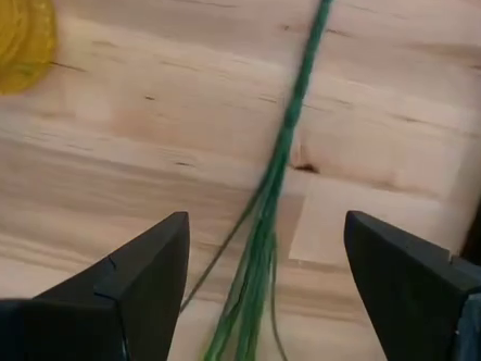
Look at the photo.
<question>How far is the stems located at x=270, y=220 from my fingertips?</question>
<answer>2.6 in.</answer>
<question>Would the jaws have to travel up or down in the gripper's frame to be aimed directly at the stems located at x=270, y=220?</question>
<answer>Down.</answer>
